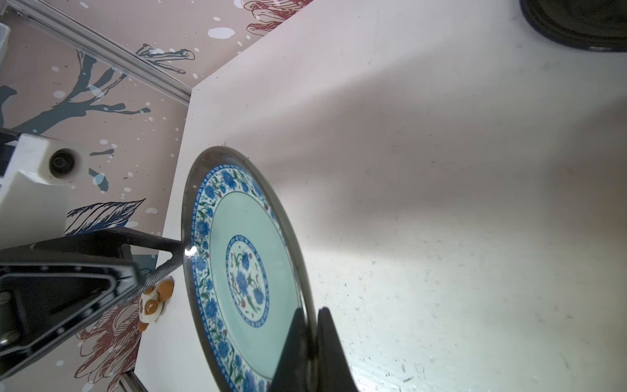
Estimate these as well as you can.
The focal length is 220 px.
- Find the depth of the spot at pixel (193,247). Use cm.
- 18.0cm.
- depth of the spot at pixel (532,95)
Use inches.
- 7.2in.
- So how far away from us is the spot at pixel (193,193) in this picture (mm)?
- 163mm.
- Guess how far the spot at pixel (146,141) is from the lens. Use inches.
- 24.1in.
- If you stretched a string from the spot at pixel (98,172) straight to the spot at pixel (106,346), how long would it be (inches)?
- 15.5in.
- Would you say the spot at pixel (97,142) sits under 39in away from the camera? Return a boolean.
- True
